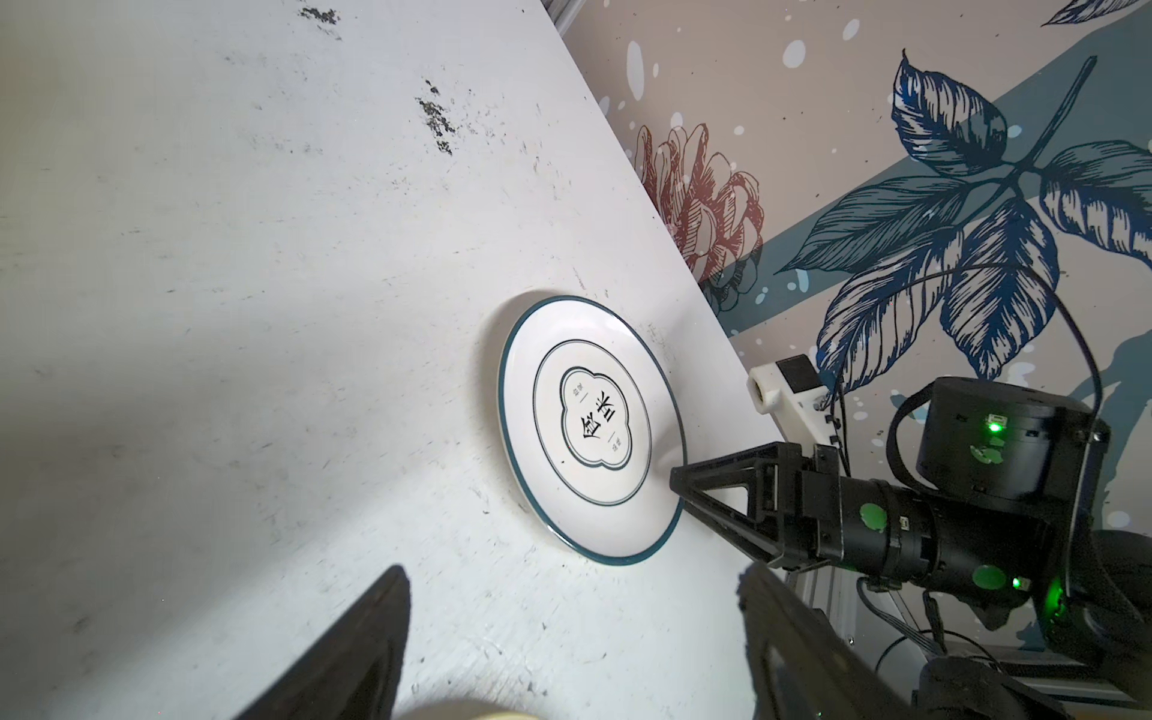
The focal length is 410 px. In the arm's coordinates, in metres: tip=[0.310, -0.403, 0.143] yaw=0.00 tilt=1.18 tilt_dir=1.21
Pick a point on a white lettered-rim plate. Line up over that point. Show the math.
White lettered-rim plate: pixel (590, 416)
Spot straight below the gripper: (379, 611)
Offset right in the image ~ 0.124 m
Offset up in the image ~ 0.120 m
Image right, in the arm's axes = (cos(yaw), sin(yaw)) = (cos(0.00), sin(0.00)) = (1.000, 0.000)
Image up, in the arm's axes = (-sin(yaw), cos(yaw)) = (0.000, 1.000)
Move = offset right * image right + offset up * image up = 0.124 * (1.000, 0.000) + 0.120 * (0.000, 1.000) = (0.124, 0.120) m
Target = tip + move = (0.310, -0.403) + (0.124, 0.120) = (0.434, -0.283) m
Distance to move = sqrt(0.124**2 + 0.120**2) = 0.173 m
Lined up before the move (within 0.02 m)? 0.173 >= 0.02, so no
